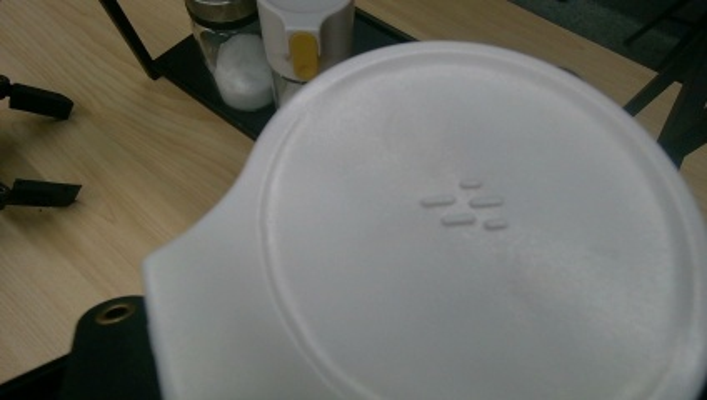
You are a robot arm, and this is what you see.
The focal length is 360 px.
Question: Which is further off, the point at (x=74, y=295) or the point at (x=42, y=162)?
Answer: The point at (x=42, y=162).

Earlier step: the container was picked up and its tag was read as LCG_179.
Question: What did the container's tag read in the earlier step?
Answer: LCG_179

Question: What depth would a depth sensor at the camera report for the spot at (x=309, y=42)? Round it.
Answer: 0.20m.

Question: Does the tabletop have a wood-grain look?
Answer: Yes, it does.

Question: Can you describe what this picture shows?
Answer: A large white round object with small raised marks fills much of the view above a wooden table, with two clear containers on a dark tray or shelf behind it.

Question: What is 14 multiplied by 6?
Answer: 84

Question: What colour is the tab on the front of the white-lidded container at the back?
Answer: Yellow-orange

